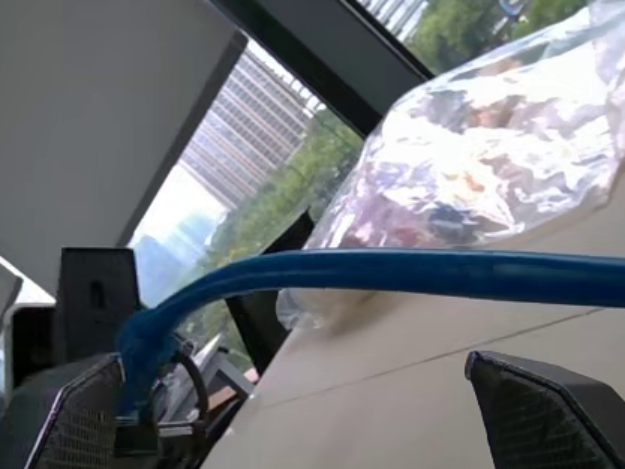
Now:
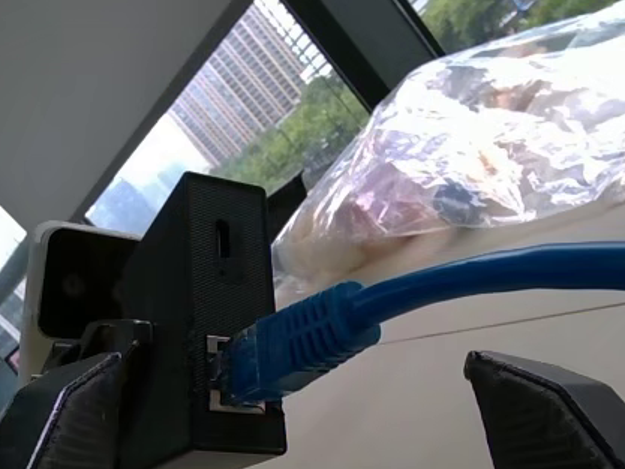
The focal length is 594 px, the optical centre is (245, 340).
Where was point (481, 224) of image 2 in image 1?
[476, 241]
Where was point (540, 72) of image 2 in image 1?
[515, 87]
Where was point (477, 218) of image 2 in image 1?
[471, 236]
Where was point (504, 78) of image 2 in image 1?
[481, 97]
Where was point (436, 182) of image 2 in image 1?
[427, 206]
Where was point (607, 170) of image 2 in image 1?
[587, 174]
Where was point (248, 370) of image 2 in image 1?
moved
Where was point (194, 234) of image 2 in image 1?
moved
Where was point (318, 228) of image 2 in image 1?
hidden
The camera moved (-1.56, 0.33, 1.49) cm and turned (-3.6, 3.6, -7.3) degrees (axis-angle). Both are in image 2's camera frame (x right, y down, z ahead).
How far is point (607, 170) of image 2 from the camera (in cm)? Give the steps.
Match in image 1: (587, 174)
Lens distortion: small
Corrected for the turn = (587, 174) rotated by (3.6, -3.6, 7.3) degrees = (564, 182)
Shift in x = 564 - 607 = -43 px
Pixels from centre = 564 - 245 = 319 px
Depth = (focal length * move right - pixels from centre * move ahead) / shift = (594 * (-1.56) - 319 * 1.49) / (-43) = (-926.64 - 475.31) / (-43) = -1401.95 / (-43) = 32.6 cm
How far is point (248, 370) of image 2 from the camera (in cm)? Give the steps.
Match in image 1: it moved, so can't triangulate
Depth ≈ 10.1 cm
